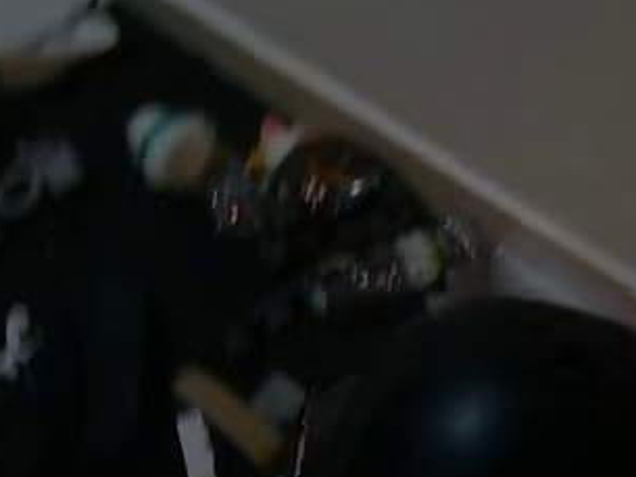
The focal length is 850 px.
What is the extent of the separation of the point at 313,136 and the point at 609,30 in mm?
354

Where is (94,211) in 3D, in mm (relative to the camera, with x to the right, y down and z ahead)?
(-221, -27, 860)

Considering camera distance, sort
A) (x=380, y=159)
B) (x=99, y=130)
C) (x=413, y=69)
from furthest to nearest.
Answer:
(x=99, y=130)
(x=380, y=159)
(x=413, y=69)

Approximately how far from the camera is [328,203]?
78.7cm

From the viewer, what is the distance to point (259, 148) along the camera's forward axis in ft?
2.791

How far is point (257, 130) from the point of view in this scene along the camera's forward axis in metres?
0.886

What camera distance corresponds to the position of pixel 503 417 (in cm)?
8.0

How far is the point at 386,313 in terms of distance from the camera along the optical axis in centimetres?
74.8

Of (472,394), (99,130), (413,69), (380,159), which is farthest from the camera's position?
(99,130)

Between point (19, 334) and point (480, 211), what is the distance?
429mm

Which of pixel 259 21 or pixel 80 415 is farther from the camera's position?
pixel 259 21

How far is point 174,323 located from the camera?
0.773 m

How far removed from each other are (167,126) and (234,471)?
0.342 m

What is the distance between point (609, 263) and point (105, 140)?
20.97 inches

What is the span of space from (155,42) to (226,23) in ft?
0.448

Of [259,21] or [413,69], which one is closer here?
[413,69]

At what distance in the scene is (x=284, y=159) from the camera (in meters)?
0.791

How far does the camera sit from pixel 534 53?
0.571 meters

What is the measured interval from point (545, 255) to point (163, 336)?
13.46 inches

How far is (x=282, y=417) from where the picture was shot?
70.7cm

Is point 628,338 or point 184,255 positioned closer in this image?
point 628,338

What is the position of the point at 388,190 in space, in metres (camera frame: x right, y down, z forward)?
(0.065, -0.045, 0.794)

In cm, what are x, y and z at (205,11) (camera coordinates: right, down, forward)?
(-11.7, -23.5, 89.2)
